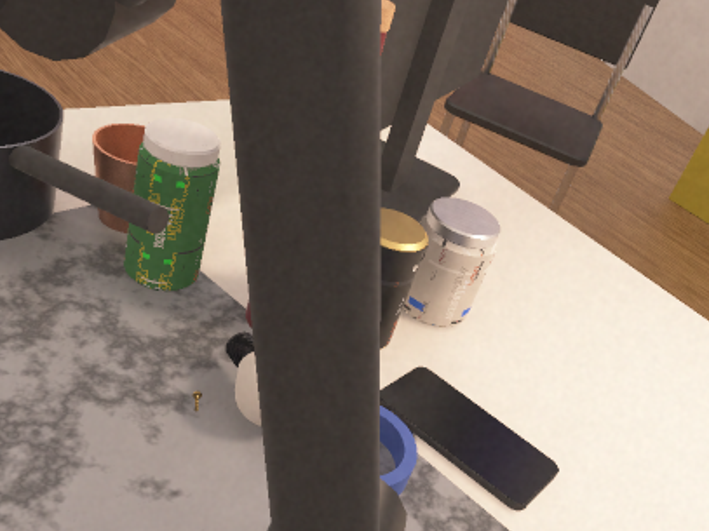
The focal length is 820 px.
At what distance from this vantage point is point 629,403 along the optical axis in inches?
32.17

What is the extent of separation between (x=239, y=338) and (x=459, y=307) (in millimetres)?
250

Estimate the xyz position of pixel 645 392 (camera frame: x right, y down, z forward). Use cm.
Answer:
(30.3, 13.2, 84.1)

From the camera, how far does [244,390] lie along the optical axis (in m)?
0.621

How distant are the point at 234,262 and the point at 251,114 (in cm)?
54.4

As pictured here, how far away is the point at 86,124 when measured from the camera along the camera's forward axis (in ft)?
3.239

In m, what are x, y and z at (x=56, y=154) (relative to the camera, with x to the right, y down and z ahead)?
(-0.274, -0.102, 0.775)

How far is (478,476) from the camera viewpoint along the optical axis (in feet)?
2.164

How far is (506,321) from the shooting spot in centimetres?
88.2

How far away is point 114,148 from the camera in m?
0.828

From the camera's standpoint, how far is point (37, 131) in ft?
2.740

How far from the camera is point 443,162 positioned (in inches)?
46.69

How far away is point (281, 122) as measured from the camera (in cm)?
29.5

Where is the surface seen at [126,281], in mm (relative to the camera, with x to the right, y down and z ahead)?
(-207, 15, 756)
